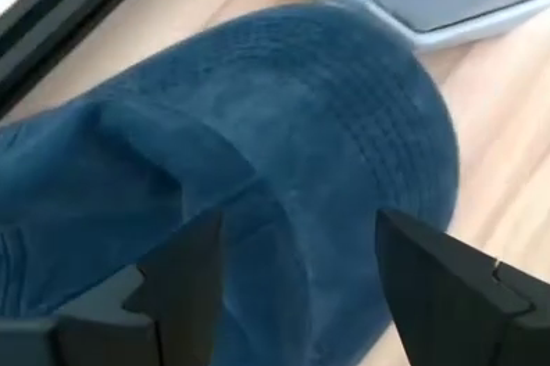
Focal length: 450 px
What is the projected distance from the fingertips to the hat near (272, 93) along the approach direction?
3.5 cm
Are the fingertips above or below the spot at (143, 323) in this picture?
above
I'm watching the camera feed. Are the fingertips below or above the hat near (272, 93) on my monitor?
below
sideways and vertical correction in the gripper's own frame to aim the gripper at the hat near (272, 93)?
0.7 cm left, 2.6 cm up
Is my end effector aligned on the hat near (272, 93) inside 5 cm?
yes
